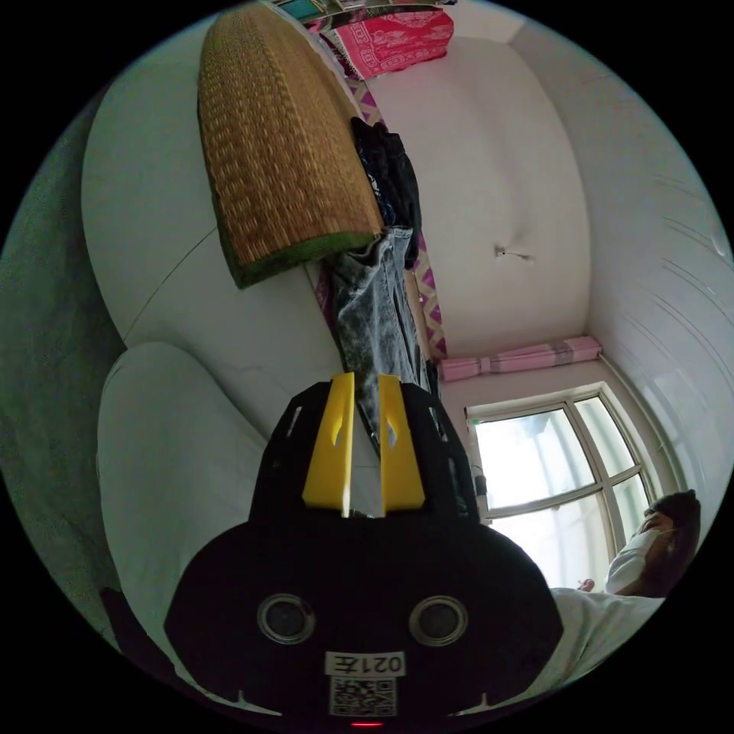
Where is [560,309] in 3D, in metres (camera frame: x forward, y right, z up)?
(1.940, 2.269, 0.766)

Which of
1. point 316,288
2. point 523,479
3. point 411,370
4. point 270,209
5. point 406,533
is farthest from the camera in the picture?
point 523,479

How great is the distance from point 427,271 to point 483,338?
3.528 ft

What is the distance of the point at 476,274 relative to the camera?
1.989 metres

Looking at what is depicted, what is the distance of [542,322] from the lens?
2.106 metres

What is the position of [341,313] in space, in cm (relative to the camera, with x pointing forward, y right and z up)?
(31.1, -4.5, 8.7)

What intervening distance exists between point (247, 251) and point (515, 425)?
2505 millimetres

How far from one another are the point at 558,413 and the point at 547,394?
27.4 cm

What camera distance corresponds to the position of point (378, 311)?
1.442 ft

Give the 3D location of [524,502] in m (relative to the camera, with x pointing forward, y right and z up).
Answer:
(1.373, 1.306, -1.111)

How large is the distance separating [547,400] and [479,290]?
1.444 metres

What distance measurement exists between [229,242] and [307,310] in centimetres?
14.4

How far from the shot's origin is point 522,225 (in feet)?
5.008

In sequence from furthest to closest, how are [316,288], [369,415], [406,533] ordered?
[369,415], [316,288], [406,533]

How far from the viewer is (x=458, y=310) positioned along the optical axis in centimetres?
229.0

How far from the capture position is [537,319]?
2.097 metres

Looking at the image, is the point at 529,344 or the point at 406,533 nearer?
the point at 406,533

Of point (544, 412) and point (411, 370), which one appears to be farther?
point (544, 412)

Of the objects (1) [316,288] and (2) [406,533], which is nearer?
(2) [406,533]

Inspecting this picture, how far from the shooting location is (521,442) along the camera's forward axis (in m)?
1.795

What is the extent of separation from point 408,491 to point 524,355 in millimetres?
2746

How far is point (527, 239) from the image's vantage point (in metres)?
1.598

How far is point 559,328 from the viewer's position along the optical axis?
2.085 m
